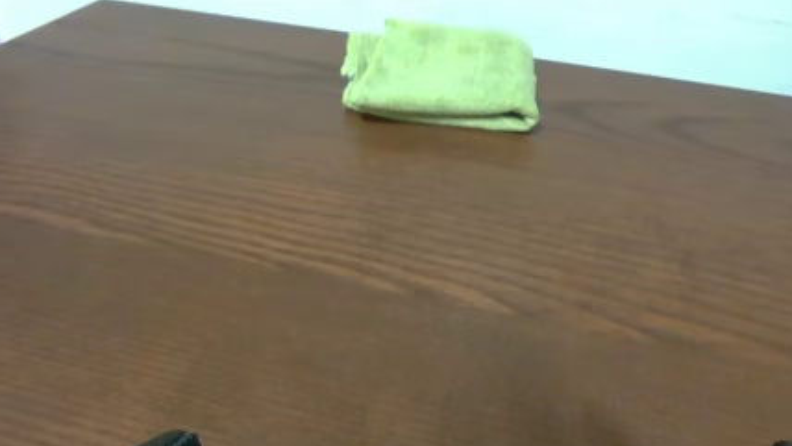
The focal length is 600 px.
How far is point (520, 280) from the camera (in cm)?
34.6
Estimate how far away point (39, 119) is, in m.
0.45
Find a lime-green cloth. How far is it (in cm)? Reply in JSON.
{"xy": [433, 74], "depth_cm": 47.0}
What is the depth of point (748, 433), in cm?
27.6
